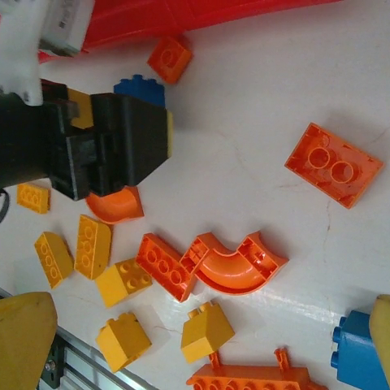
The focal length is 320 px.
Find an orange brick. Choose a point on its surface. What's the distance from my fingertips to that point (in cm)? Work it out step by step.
Where the fingertips would meet: pixel (213, 309), depth: about 9.4 cm
Orange brick: pixel (332, 166), depth: about 19.0 cm
Forward = object depth - fingertip depth = 19.0 - 9.4 = 9.6 cm
Right of the fingertips: about 7.2 cm
Down from the fingertips: about -5.0 cm
Total distance = sqrt(forward^2 + right^2 + down^2) = sqrt(9.6^2 + 7.2^2 + (-5.0)^2) = 13.0 cm
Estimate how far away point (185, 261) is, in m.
0.265
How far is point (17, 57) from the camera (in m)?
0.185
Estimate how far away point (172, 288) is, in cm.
28.3
